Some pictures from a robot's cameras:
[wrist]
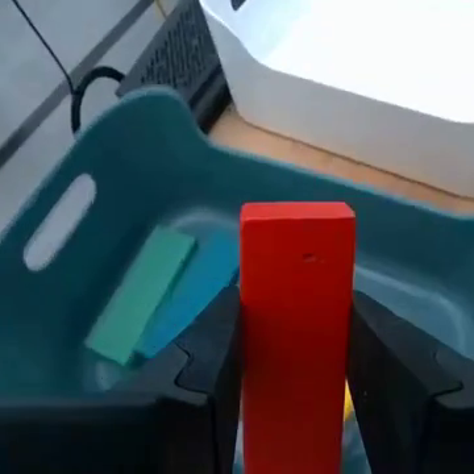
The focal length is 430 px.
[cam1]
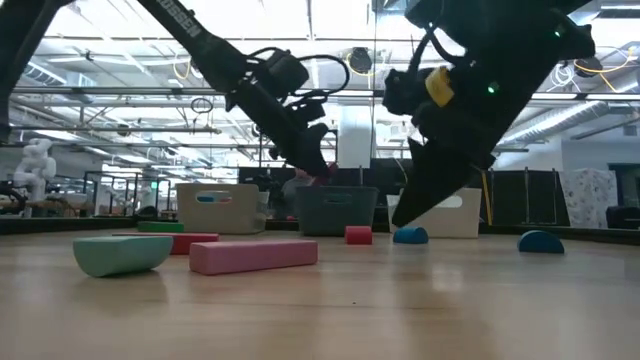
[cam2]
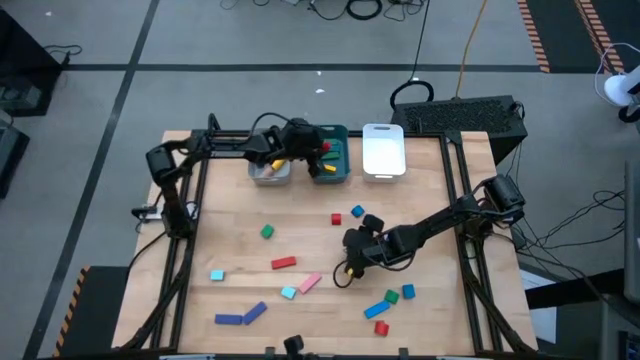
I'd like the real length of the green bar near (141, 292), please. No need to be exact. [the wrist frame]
7 centimetres
